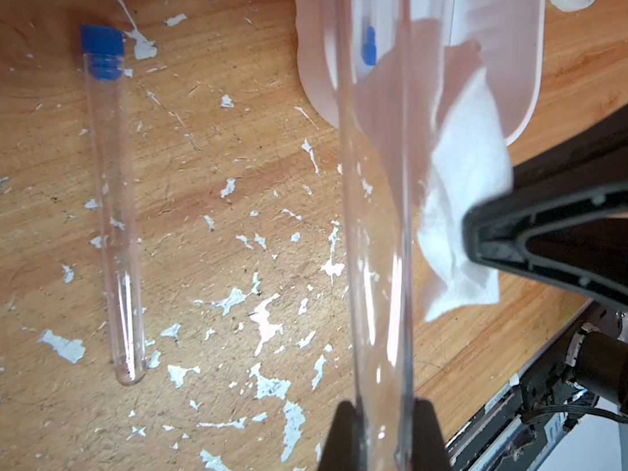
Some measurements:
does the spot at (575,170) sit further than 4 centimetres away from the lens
yes
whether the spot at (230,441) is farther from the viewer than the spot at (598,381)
no
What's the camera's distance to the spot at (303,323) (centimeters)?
26.8 centimetres
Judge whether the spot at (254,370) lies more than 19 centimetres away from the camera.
yes
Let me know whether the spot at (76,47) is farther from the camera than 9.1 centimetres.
yes
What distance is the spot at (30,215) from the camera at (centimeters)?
20.2 centimetres
